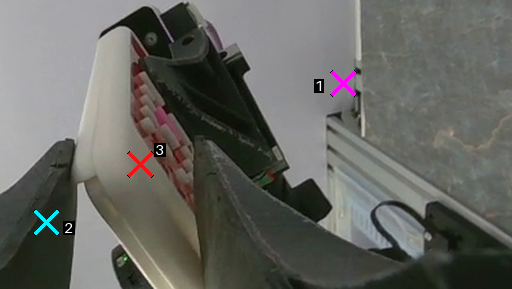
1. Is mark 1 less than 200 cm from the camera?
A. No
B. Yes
B
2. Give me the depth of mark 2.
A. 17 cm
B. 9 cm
B
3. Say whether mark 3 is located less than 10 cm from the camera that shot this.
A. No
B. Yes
A
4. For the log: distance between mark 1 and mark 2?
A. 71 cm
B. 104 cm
A
